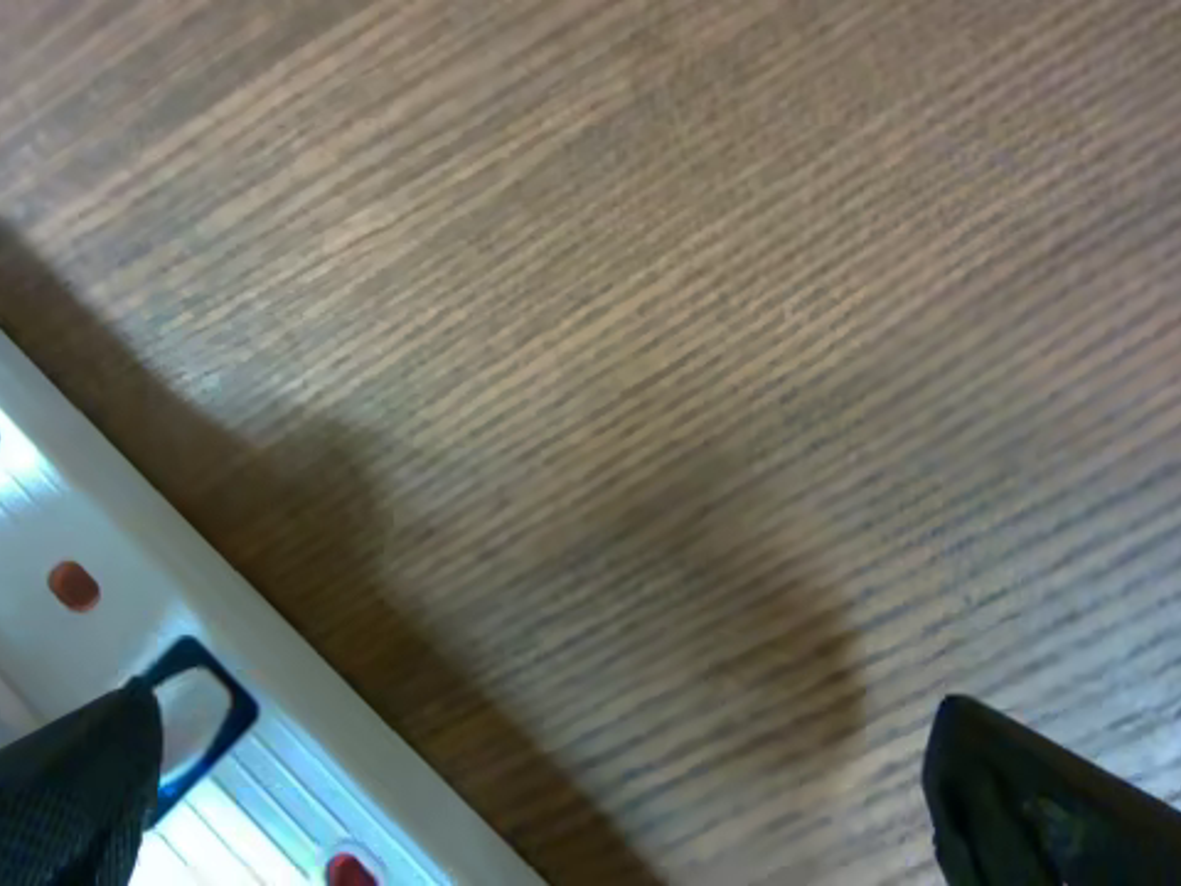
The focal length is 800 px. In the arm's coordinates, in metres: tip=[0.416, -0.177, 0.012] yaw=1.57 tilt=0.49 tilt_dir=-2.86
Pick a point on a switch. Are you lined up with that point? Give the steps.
Switch: at (198, 702)
Spot straight below the gripper: (564, 685)
Gap right in the picture ~ -0.046 m
Gap up in the picture ~ 0.001 m
Picture right, in the arm's axes = (cos(yaw), sin(yaw)) = (cos(1.57), sin(1.57)) = (0.001, 1.000)
Picture up, in the arm's axes = (-sin(yaw), cos(yaw)) = (-1.000, 0.001)
Move = gap right * picture right + gap up * picture up = -0.046 * (0.001, 1.000) + 0.001 * (-1.000, 0.001) = (-0.001, -0.046) m
Goal = tip + move = (0.416, -0.177) + (-0.001, -0.046) = (0.415, -0.223) m
Distance to move = sqrt((-0.001)**2 + (-0.046)**2) = 0.046 m
Lined up (within 0.02 m)? 0.046 >= 0.02, so no
